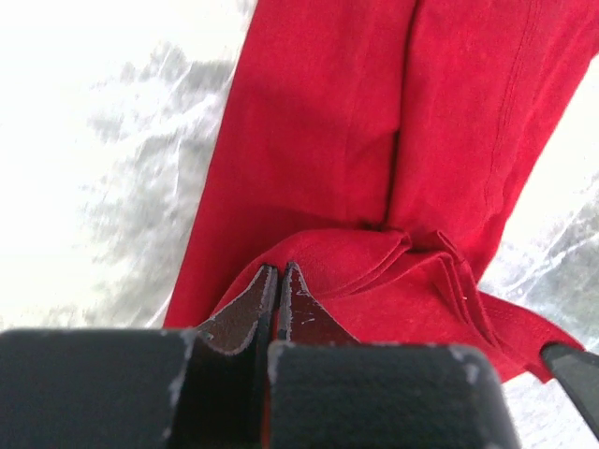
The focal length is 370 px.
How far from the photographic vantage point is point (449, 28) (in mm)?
208

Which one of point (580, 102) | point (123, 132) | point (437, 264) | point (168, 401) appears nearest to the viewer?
point (168, 401)

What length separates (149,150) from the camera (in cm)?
17.5

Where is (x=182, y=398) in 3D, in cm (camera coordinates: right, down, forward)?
(-1.1, 1.7, 3.6)

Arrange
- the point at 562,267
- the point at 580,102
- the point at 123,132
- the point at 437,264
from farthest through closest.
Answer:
the point at 562,267 > the point at 580,102 > the point at 437,264 > the point at 123,132

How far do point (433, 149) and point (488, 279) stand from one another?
16.3cm

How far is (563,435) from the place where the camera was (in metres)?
0.56

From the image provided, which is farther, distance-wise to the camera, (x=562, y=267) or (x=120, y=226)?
(x=562, y=267)

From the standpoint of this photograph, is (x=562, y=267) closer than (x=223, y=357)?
No

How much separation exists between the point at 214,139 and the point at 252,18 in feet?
0.20

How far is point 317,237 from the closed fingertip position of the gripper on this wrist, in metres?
0.06

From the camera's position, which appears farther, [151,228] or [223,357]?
[151,228]

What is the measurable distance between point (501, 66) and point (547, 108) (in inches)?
2.73

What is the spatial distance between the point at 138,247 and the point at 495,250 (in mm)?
262

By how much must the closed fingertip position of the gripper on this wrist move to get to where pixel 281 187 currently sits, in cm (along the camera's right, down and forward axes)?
(-0.4, -4.0, 5.6)

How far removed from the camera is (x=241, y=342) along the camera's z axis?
0.07 metres

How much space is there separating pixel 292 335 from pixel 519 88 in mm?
250

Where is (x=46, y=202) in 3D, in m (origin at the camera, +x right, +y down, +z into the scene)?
(-0.115, -0.011, 0.165)

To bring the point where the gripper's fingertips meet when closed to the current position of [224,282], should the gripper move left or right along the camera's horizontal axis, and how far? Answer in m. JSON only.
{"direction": "left", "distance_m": 0.037}

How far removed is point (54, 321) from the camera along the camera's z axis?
186mm

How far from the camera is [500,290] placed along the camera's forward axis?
1.132 ft

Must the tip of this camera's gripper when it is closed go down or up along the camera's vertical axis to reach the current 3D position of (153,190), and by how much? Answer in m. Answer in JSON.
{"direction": "up", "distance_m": 0.036}

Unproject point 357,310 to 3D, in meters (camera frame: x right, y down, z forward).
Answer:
(0.036, 0.050, 0.221)

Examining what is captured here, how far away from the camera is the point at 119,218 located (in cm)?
18.1

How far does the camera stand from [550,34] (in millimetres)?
236

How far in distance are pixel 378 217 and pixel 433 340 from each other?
0.09 m

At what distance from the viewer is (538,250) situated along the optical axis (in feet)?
1.14
